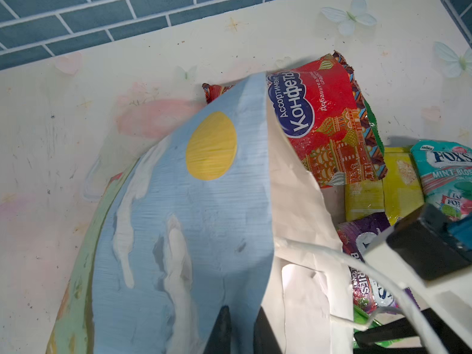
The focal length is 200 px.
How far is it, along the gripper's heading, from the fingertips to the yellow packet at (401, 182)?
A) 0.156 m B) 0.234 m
B

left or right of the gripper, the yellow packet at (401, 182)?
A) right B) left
A

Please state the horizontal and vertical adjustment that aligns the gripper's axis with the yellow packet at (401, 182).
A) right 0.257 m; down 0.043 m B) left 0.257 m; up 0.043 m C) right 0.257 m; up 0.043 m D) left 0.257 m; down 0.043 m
A

